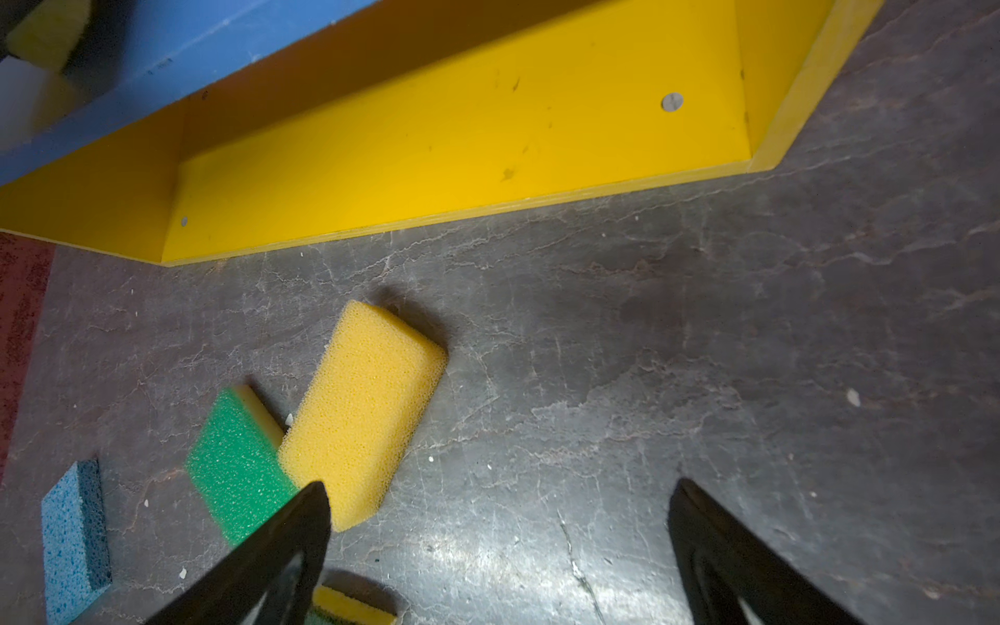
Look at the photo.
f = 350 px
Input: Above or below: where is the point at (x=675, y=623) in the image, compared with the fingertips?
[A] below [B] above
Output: A
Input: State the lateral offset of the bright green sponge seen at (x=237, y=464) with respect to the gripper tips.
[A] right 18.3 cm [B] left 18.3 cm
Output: B
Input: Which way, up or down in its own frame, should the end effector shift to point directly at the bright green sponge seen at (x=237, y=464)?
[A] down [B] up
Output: A
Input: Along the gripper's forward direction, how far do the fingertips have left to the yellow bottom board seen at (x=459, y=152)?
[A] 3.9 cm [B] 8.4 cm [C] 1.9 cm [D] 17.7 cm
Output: D
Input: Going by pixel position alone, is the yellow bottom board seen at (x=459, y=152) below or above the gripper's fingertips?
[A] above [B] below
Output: A
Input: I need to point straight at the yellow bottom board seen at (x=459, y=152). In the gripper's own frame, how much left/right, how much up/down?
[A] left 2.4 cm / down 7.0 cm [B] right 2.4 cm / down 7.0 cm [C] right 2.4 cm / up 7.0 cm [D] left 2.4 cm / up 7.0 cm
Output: D
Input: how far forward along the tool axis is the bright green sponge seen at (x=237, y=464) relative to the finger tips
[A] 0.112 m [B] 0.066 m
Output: A
